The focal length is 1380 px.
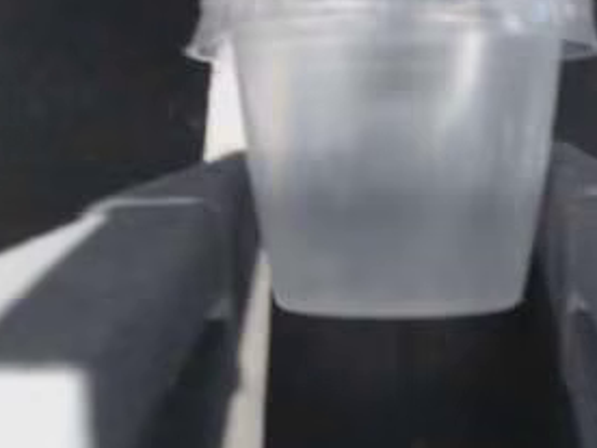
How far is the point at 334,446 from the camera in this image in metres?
0.158

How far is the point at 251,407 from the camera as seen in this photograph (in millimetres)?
159

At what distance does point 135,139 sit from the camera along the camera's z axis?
16.7cm

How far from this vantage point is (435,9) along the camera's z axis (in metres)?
0.111

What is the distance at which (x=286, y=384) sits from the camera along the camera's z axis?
0.160 meters

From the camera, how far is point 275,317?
162 millimetres

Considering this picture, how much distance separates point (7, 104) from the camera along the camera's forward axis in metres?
0.169

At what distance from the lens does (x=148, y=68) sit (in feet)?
0.558

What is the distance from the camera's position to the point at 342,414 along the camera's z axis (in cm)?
15.9
